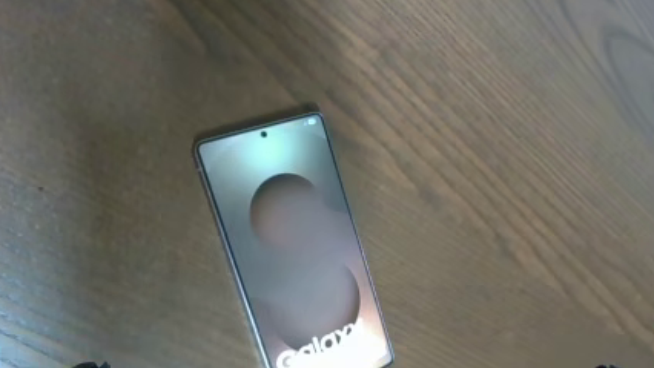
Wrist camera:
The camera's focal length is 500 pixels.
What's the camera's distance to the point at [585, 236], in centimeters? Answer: 42.4 cm.
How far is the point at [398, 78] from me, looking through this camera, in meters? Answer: 0.339 m.
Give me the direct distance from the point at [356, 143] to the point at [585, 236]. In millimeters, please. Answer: 246 mm.
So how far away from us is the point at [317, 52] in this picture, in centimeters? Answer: 31.0 cm.
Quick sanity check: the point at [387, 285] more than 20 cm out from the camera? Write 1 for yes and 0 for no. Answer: 1
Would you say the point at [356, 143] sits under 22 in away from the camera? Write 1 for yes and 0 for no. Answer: 1
